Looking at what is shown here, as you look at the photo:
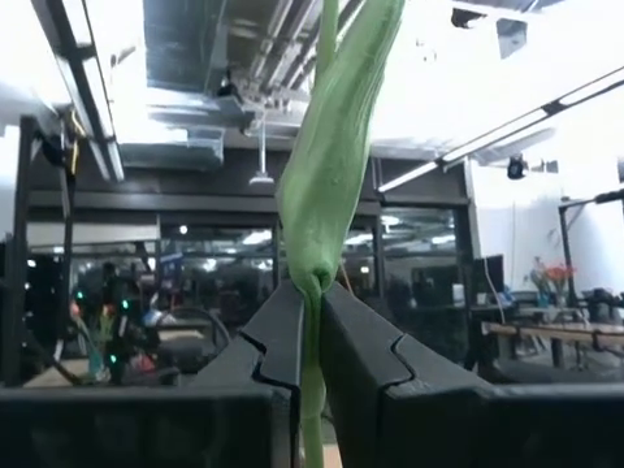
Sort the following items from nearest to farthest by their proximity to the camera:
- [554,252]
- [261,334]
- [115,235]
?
[261,334], [115,235], [554,252]

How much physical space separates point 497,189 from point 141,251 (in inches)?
172.78

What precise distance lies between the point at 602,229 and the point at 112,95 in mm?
4356

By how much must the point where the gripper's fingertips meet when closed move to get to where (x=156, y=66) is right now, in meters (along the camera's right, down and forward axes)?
(-1.104, -1.203, 2.786)

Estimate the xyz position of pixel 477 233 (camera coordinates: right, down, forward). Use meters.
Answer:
(2.003, -0.010, 5.298)

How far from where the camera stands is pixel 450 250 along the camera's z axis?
5.347 m

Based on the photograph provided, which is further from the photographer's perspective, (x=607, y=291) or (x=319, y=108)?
(x=607, y=291)

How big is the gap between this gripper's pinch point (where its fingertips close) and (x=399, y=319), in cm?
510.8

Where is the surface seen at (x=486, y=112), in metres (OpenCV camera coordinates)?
(1.586, -1.109, 3.957)

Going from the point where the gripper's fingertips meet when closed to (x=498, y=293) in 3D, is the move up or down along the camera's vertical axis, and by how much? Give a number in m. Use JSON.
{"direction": "down", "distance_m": 0.483}

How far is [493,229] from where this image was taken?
5.311m

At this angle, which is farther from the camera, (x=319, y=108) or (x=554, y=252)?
(x=554, y=252)

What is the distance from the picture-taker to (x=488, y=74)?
3359mm

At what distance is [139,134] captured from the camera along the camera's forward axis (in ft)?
12.717

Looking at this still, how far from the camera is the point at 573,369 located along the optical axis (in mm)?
3081

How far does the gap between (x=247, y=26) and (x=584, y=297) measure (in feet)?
10.530

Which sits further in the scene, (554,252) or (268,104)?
(554,252)

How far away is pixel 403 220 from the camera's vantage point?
5334 millimetres

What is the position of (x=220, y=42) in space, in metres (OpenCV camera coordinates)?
(-0.592, -1.236, 2.663)

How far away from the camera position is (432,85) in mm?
3592

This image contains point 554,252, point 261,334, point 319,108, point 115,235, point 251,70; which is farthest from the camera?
point 554,252

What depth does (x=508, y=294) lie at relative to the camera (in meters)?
3.635

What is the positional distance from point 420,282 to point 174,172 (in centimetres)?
320.4

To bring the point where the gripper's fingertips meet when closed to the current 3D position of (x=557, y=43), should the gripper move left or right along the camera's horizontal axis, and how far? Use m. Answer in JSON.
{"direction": "right", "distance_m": 1.548}

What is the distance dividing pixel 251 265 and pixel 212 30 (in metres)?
2.824

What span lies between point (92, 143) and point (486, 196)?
448.4 centimetres

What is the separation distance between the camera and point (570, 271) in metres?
3.229
